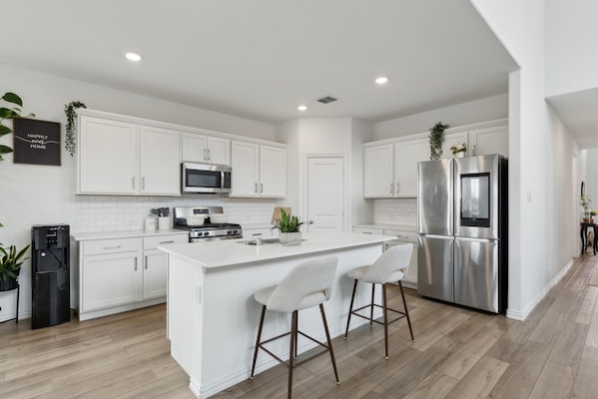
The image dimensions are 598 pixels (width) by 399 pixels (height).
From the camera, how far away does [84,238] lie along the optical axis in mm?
3239

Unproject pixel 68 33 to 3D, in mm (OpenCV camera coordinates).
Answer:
(-1981, -1428, 2668)

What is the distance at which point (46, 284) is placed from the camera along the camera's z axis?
122 inches

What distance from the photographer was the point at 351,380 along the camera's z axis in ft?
7.31

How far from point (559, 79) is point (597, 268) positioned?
4.09 meters

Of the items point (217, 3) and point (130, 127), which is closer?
point (217, 3)

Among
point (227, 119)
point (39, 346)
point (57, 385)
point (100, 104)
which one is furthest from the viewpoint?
point (227, 119)

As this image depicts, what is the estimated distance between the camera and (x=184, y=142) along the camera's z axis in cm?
429

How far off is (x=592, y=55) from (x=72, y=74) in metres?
5.90

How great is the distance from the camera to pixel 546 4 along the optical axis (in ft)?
13.2

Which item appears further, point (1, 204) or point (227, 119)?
point (227, 119)

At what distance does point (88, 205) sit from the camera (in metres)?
3.78

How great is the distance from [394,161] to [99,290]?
4.38 meters

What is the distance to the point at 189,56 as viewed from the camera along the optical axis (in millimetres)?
3092

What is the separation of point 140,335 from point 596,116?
258 inches

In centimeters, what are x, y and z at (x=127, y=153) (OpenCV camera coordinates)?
(-210, -57, 380)

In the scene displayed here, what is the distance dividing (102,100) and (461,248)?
15.6ft

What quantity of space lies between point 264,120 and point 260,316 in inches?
153

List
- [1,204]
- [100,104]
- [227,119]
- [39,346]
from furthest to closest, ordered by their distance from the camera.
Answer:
[227,119] > [100,104] > [1,204] > [39,346]

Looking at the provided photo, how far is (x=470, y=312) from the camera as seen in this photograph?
3612 millimetres

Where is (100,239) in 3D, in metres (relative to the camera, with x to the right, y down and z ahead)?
(-2.13, 0.43, 3.33)

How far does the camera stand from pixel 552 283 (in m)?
4.64

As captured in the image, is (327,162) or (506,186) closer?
(506,186)
